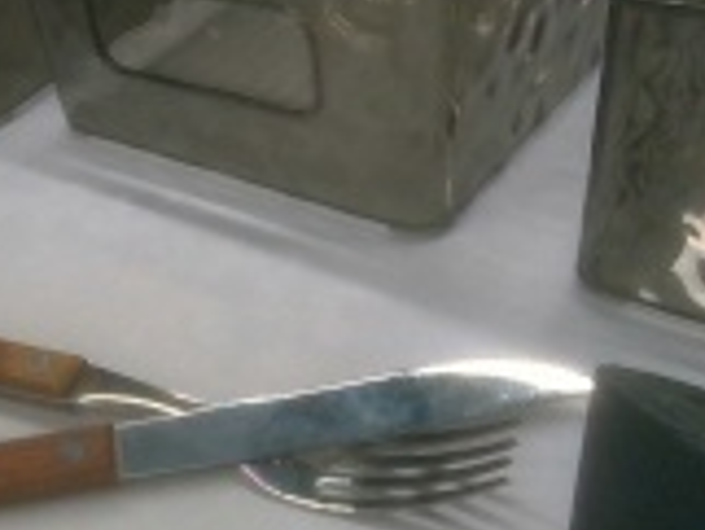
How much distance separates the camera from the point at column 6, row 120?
Around 0.345 m

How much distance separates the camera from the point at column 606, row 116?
Around 0.219 m

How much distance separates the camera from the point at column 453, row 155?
Around 0.262 m

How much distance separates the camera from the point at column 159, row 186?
Around 0.304 m

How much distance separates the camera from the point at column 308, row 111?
Around 0.264 m

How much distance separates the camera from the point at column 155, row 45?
Around 0.301 m

